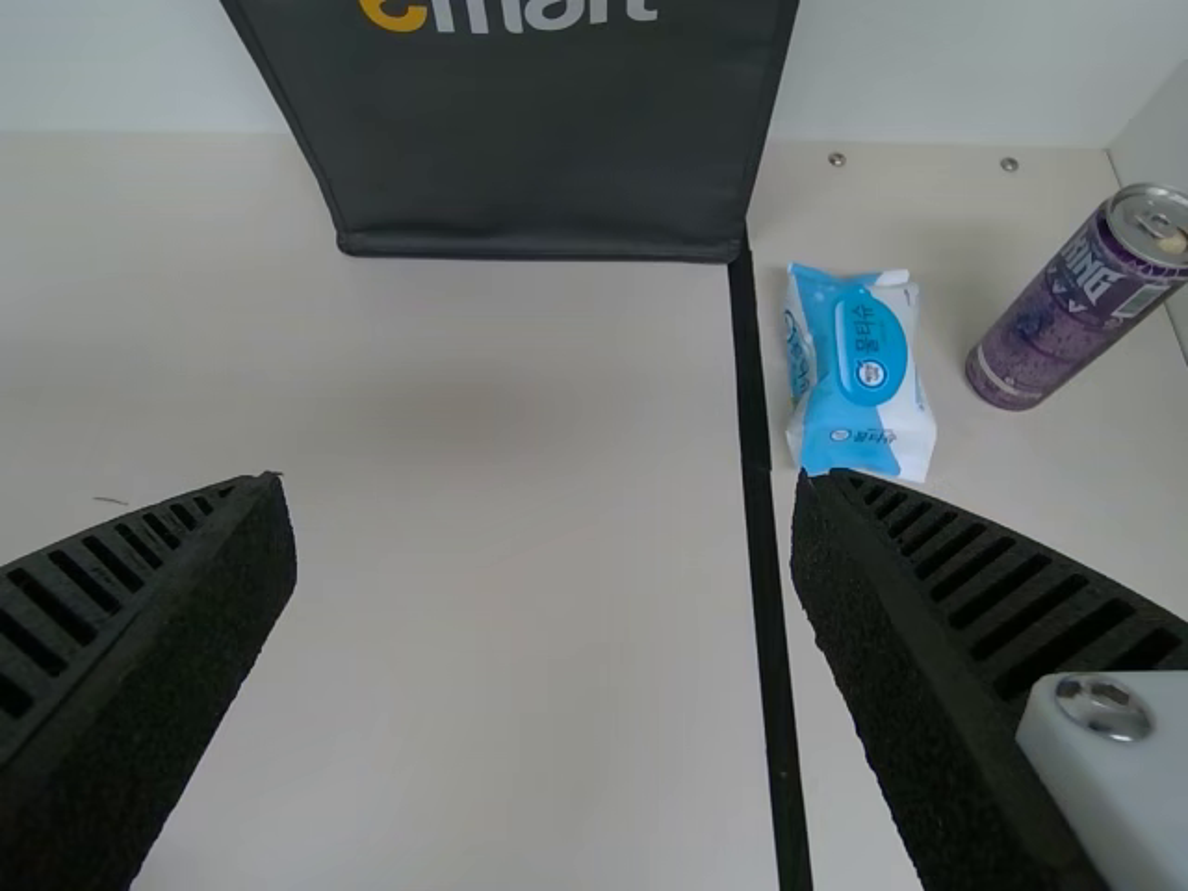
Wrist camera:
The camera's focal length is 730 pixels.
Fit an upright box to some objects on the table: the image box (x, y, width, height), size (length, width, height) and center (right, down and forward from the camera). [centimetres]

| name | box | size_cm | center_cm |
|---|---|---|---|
| blue wet wipes pack | [785, 265, 151, 218] | [13.6, 8.5, 5.8] | [16.6, -4.8, 47.2] |

